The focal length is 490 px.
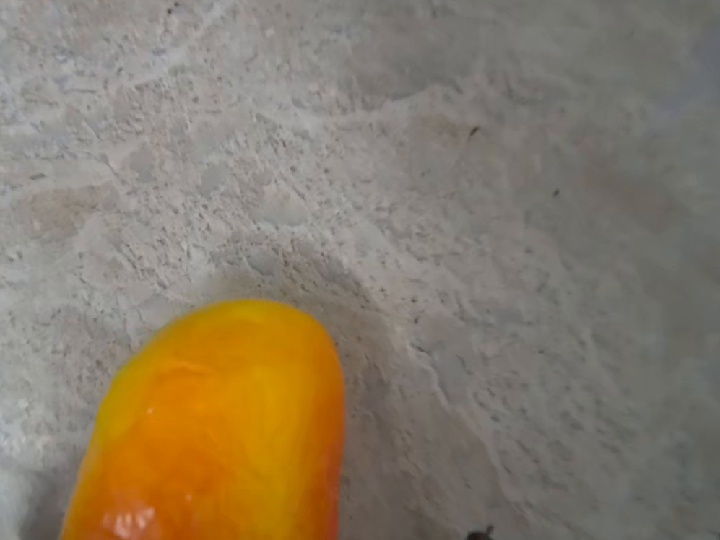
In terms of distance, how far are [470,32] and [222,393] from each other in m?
0.09

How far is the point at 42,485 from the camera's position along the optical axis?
0.318 feet

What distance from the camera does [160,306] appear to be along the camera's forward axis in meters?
0.10

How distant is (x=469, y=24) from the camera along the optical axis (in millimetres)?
117

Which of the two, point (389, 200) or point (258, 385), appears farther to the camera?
point (389, 200)

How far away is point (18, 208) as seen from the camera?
10.1cm

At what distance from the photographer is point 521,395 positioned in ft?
0.36

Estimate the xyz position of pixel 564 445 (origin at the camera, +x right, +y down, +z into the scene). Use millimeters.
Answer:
(40, 33, 112)

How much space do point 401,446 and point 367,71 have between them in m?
0.08

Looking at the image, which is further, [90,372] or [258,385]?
[90,372]

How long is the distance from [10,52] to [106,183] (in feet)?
0.13

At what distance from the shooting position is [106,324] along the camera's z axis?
0.333ft

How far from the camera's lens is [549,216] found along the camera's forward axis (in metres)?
0.12

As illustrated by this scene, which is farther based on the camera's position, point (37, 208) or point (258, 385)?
point (37, 208)

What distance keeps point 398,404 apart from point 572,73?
0.08m

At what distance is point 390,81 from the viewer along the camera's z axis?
114 mm

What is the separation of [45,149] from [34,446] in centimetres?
6.5

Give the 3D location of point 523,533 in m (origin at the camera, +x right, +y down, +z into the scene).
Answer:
(0.032, 0.050, 0.109)

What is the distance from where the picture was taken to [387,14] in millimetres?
115

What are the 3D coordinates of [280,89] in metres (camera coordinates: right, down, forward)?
(-0.019, -0.039, 0.111)

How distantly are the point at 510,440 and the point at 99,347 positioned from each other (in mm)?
90
